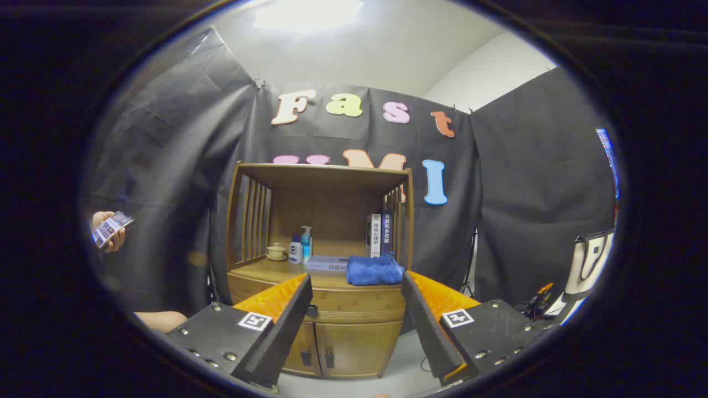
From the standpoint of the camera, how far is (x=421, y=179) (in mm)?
1026

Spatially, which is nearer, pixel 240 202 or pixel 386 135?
pixel 240 202

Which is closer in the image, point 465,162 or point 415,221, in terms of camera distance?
point 415,221

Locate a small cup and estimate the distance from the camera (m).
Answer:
(276,252), 0.685 m

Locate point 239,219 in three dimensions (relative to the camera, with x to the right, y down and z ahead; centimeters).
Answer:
(-63.0, 8.1, 80.5)

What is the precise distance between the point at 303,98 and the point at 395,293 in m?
1.39

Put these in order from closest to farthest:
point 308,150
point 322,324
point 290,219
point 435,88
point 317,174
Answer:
1. point 322,324
2. point 317,174
3. point 290,219
4. point 308,150
5. point 435,88

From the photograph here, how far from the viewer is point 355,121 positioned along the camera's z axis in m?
1.03

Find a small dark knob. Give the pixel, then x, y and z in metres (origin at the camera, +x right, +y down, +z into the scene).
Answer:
(313, 311), at (-0.124, 0.328, 0.403)

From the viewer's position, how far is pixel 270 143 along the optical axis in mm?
943

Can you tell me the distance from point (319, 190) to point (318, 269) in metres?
0.40

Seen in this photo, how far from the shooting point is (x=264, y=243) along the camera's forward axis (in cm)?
72.6

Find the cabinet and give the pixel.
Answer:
(354,342)

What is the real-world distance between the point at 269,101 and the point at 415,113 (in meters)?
1.08

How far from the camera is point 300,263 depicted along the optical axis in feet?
2.31

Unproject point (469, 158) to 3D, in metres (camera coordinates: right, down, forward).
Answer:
(0.805, -0.401, 1.100)

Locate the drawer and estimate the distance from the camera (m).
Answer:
(354,303), 0.440 m

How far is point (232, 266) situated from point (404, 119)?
1340mm

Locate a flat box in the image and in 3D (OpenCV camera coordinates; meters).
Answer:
(327, 263), at (-0.118, 0.248, 0.641)

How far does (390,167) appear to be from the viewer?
3.306 feet

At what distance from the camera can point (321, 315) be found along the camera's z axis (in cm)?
42.1

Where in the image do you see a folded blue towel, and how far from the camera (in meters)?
[375, 270], 0.481 meters

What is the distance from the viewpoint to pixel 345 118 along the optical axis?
1.03 m
